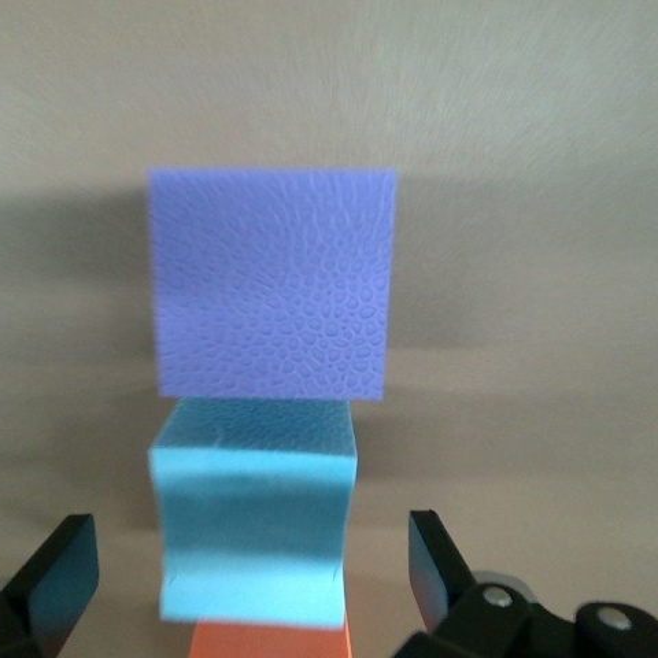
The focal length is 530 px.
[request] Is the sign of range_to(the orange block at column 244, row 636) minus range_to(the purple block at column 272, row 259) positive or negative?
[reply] positive
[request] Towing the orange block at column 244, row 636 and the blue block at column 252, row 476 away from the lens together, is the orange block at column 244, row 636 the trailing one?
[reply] no
